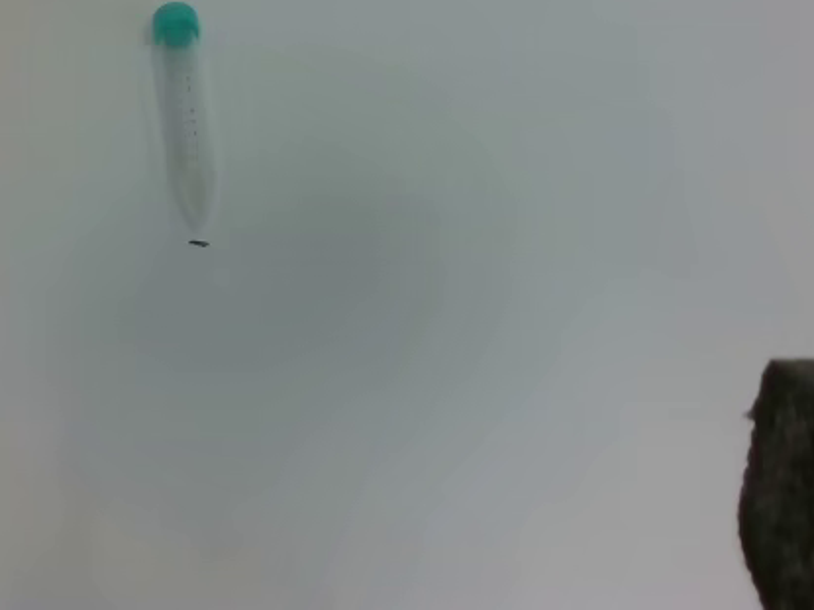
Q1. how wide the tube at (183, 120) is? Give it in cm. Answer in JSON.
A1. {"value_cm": 2}

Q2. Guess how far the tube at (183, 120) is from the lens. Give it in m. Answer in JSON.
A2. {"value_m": 0.52}

